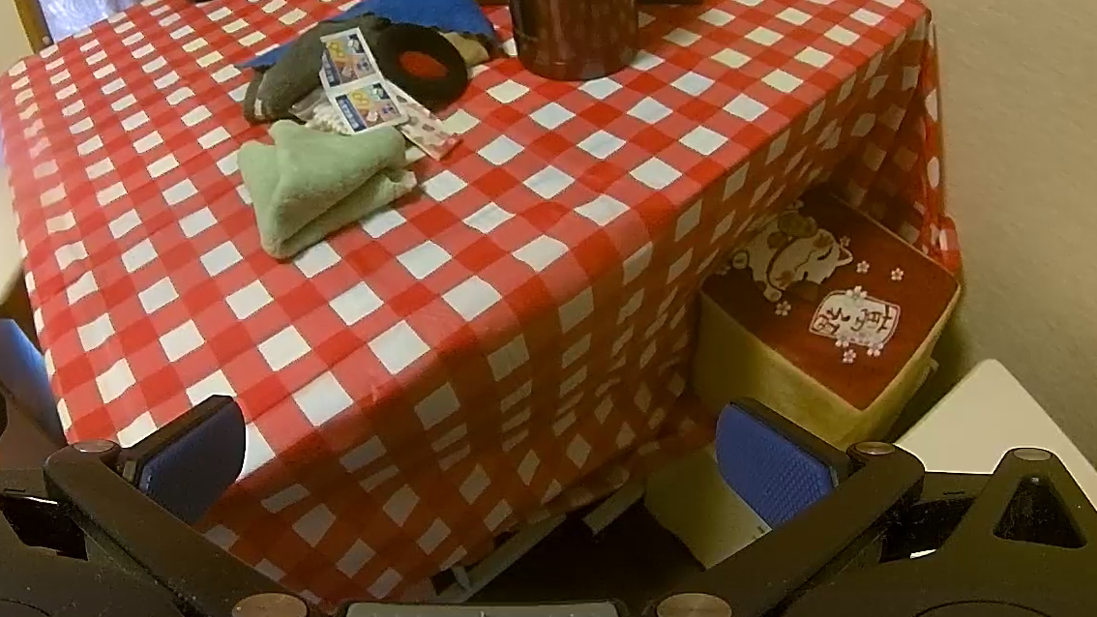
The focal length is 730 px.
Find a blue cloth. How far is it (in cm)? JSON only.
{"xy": [426, 4], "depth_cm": 63.8}
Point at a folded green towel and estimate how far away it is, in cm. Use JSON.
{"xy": [319, 181], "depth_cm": 48.1}
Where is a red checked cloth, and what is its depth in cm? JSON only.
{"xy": [561, 220], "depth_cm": 48.3}
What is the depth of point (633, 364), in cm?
67.0
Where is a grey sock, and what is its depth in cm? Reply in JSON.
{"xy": [290, 74], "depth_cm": 60.0}
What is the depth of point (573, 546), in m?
1.045
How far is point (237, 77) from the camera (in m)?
0.714
